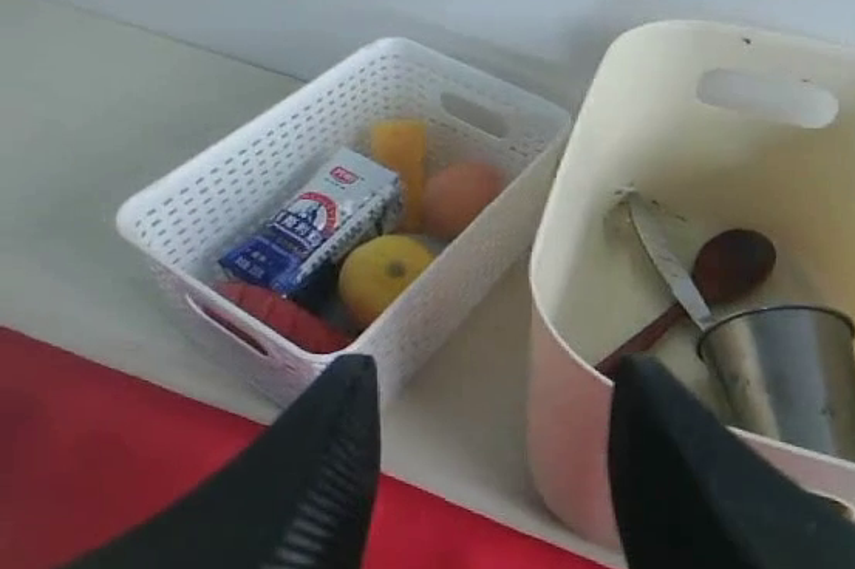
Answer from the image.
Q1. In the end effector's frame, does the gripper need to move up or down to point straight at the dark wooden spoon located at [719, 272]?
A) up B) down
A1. B

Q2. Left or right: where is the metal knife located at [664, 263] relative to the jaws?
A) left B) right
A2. B

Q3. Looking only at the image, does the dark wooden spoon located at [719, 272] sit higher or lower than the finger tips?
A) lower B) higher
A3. B

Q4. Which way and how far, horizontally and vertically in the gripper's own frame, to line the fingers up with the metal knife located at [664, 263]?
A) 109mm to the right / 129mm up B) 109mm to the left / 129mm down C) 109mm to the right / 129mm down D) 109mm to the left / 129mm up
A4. C

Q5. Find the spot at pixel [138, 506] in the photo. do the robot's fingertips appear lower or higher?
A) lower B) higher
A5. B

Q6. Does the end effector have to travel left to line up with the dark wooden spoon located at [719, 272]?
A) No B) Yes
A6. A

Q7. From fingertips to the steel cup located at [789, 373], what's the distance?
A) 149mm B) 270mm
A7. B

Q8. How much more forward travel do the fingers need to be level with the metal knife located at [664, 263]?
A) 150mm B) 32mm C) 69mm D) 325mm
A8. D

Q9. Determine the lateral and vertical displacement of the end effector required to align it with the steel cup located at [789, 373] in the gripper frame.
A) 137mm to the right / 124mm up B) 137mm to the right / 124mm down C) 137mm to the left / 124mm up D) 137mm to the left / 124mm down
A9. B

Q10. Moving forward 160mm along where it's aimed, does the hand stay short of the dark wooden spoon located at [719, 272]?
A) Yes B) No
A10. A

